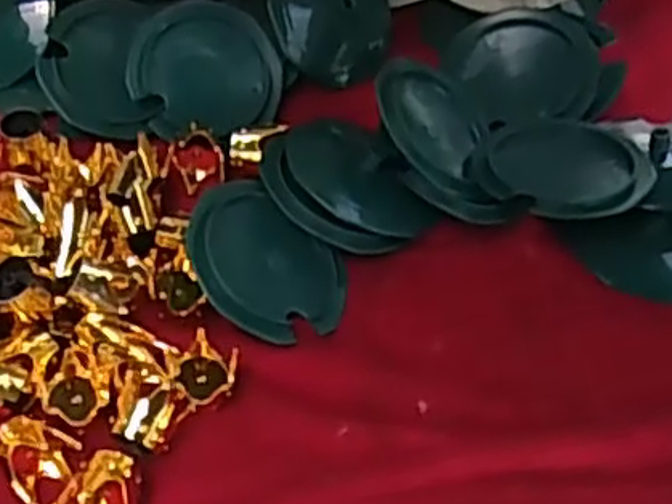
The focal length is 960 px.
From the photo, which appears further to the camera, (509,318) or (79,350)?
(509,318)

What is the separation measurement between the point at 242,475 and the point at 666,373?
0.581 feet

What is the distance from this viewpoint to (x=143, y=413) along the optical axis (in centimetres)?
35.5

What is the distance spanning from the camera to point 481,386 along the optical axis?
39.4 cm

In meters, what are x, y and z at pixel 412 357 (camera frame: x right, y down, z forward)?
(0.031, 0.044, 0.404)

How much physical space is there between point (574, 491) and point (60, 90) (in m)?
0.290

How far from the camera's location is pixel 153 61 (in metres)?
0.469

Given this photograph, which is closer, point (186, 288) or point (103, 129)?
point (186, 288)

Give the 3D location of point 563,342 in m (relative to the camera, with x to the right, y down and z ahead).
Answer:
(0.092, 0.037, 0.408)

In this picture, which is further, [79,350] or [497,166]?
[497,166]

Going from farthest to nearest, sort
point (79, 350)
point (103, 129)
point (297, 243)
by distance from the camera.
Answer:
point (103, 129)
point (297, 243)
point (79, 350)

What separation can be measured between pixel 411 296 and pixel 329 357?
0.162 feet

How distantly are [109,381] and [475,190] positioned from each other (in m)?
0.181

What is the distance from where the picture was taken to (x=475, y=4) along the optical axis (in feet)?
1.740

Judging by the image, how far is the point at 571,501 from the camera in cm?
36.4

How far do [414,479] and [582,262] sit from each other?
0.133 metres

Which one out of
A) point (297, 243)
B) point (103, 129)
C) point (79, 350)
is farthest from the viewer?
point (103, 129)

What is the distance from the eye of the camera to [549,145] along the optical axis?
0.457m

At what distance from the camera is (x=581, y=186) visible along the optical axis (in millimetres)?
445

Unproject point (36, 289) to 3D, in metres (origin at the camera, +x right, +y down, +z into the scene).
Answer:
(-0.119, 0.015, 0.370)

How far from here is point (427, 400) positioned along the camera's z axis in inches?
15.30

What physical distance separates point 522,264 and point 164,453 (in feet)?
0.591

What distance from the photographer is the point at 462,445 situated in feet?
1.228
